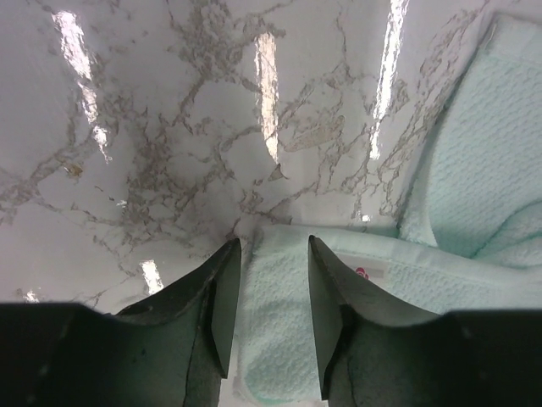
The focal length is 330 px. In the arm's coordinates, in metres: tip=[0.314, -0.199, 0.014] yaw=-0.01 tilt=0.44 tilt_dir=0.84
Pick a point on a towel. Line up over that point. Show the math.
Towel: pixel (439, 281)
Going straight down, the gripper lands at: (268, 238)
Offset right in the picture ≈ 0.086 m
Offset up in the picture ≈ -0.033 m
Picture right, in the arm's axes = (cos(yaw), sin(yaw)) = (cos(-0.01), sin(-0.01)) = (1.000, -0.010)
Picture up, in the arm's axes = (-sin(yaw), cos(yaw)) = (0.010, 1.000)
Move = offset right * picture right + offset up * picture up = 0.086 * (1.000, -0.010) + (-0.033) * (0.010, 1.000) = (0.086, -0.034) m
Goal = tip + move = (0.314, -0.199) + (0.086, -0.034) = (0.400, -0.233) m
Distance to move = sqrt(0.086^2 + (-0.034)^2) = 0.092 m
Lined up before the move (within 0.02 m)? 0.092 >= 0.02, so no
